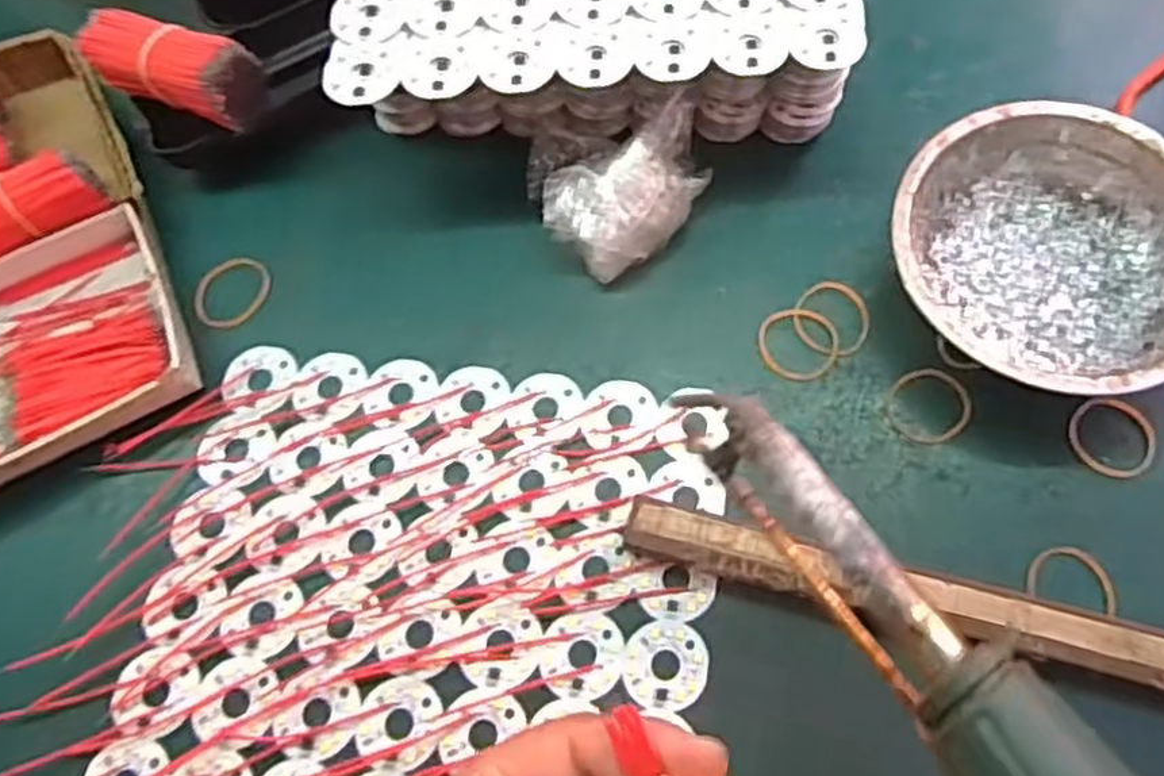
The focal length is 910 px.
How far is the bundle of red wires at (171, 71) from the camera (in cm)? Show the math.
Endpoints: (77, 33), (265, 97)
Actual size ≈ 8.6 cm
Size in pixels = √((265 - 77)² + (97 - 33)²) = 199 px
Distance = focal length × actual size / size in pixels = 910 × 8.6 / 199 = 39.3 cm
